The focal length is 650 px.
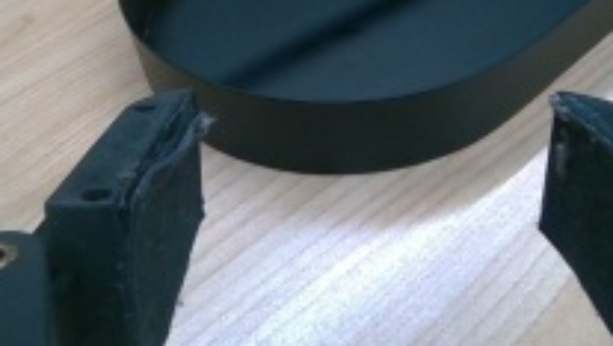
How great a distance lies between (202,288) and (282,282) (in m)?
0.021

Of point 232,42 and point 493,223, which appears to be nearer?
point 493,223

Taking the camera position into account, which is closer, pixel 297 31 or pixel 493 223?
pixel 493 223

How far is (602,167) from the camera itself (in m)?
0.084

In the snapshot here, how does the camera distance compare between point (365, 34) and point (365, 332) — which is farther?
point (365, 34)

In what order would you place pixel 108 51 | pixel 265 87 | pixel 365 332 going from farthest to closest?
1. pixel 108 51
2. pixel 265 87
3. pixel 365 332

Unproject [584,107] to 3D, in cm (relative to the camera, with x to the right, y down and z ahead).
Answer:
(4.0, -0.9, 9.2)

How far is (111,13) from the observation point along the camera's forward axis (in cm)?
25.1

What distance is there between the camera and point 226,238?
0.592 ft

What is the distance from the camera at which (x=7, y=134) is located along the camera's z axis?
0.213 meters

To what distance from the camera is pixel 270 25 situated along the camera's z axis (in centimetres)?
23.3

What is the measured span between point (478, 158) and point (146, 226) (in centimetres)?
13.2

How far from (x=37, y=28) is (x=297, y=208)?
13.9 centimetres

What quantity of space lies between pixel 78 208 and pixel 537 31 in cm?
19.0

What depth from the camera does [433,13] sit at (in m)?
0.230

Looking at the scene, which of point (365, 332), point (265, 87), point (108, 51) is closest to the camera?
point (365, 332)

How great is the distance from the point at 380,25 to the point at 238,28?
0.171ft

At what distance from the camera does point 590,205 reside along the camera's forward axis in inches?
3.48

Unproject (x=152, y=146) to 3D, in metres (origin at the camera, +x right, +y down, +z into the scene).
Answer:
(-0.020, -0.004, 0.085)

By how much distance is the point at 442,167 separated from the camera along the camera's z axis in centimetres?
18.8

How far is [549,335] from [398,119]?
2.52 inches

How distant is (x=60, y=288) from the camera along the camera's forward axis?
7.3 centimetres

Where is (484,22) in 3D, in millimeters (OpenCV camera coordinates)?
(64, -54, 225)
